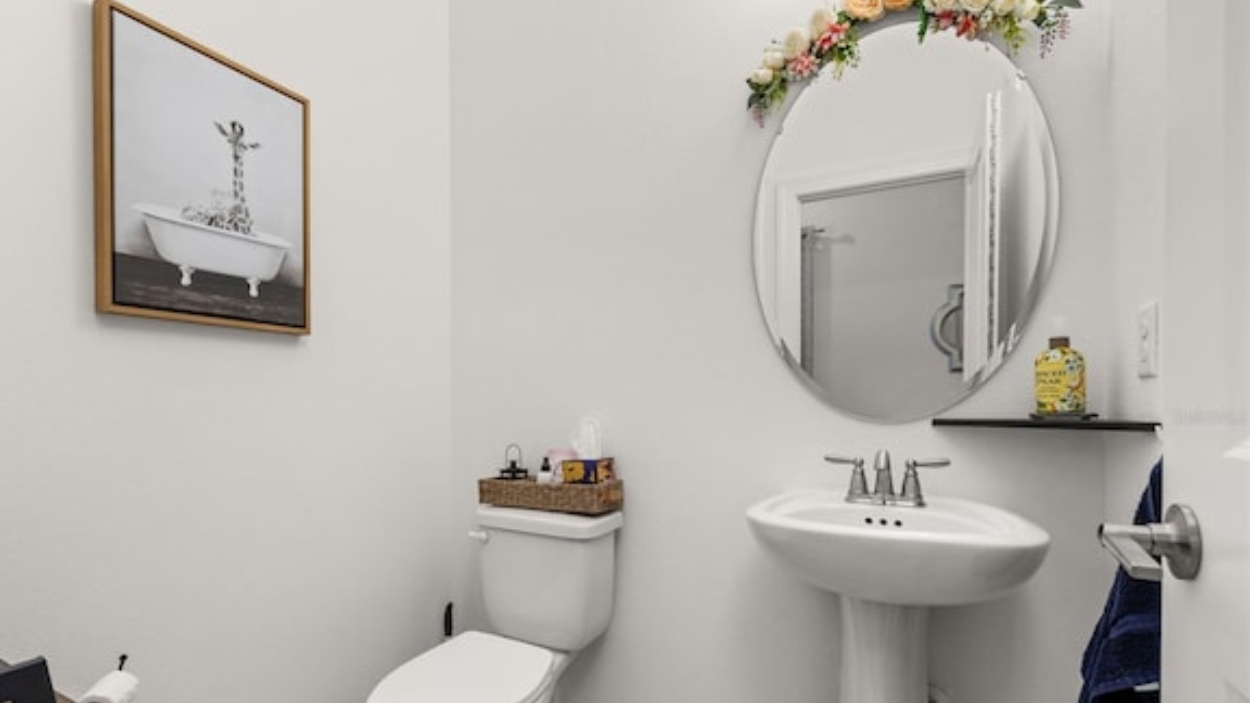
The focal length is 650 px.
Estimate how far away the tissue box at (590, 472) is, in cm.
175.1
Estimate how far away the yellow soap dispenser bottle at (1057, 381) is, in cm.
126.5
